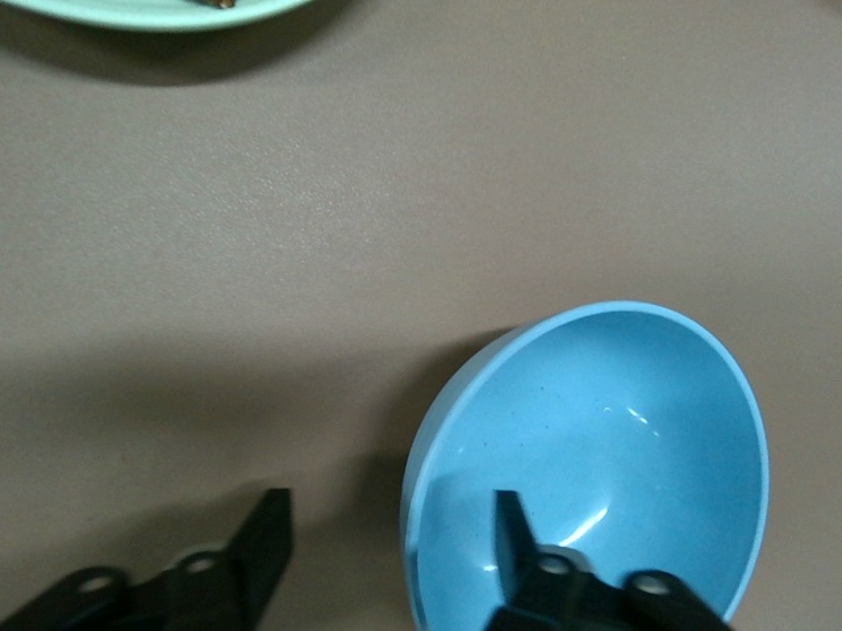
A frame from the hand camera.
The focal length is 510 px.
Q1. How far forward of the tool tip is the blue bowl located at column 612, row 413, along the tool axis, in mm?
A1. roughly 41 mm

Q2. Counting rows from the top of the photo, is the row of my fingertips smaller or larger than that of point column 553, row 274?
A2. larger

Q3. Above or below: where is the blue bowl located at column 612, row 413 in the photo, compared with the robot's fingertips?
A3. above

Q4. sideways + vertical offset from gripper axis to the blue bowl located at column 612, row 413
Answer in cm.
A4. right 8 cm, up 2 cm

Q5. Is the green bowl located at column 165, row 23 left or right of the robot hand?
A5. left

